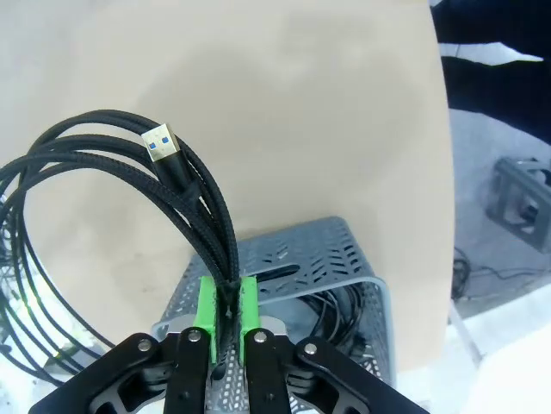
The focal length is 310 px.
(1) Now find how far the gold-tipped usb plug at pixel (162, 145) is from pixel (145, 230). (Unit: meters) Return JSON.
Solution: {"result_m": 0.280}
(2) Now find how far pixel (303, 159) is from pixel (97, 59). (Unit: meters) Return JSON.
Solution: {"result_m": 0.252}
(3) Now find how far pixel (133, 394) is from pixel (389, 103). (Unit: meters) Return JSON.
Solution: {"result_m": 0.320}
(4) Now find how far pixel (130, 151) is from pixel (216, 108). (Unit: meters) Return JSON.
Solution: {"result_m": 0.198}
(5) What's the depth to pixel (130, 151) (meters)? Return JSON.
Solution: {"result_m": 0.120}
